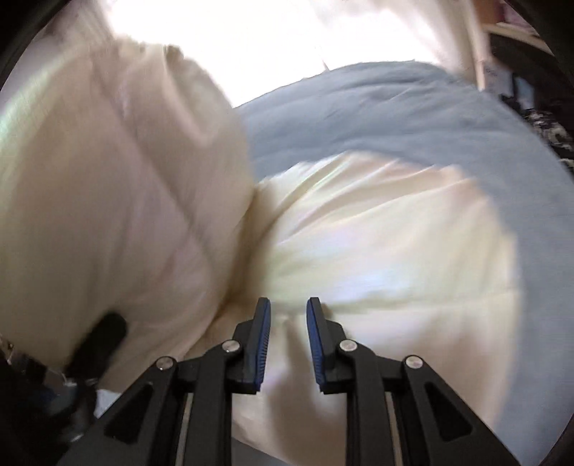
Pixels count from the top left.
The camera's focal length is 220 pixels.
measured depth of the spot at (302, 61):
832 mm
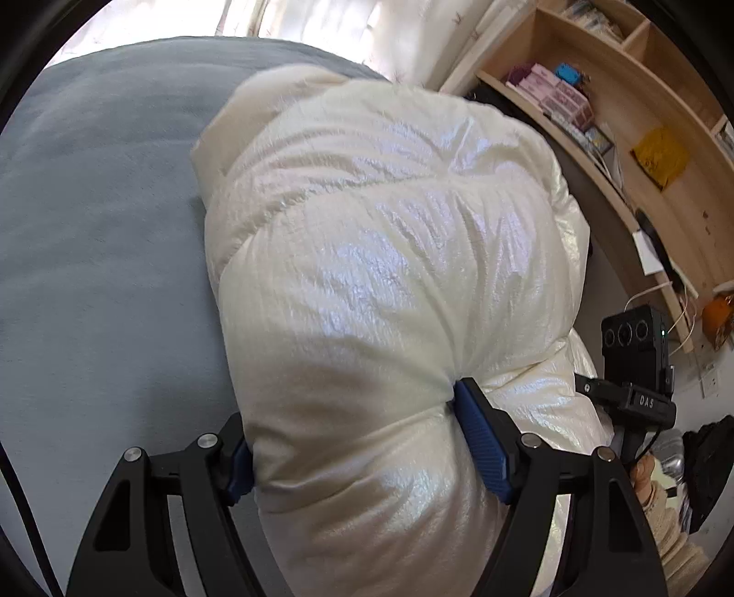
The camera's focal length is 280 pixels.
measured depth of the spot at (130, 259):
157 mm
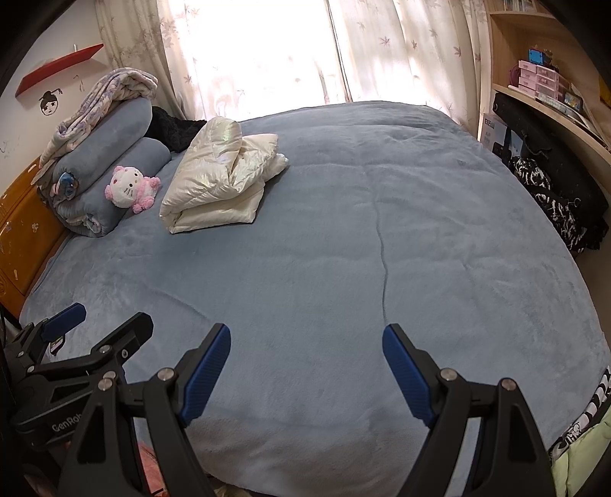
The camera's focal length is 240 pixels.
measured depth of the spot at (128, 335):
111 mm
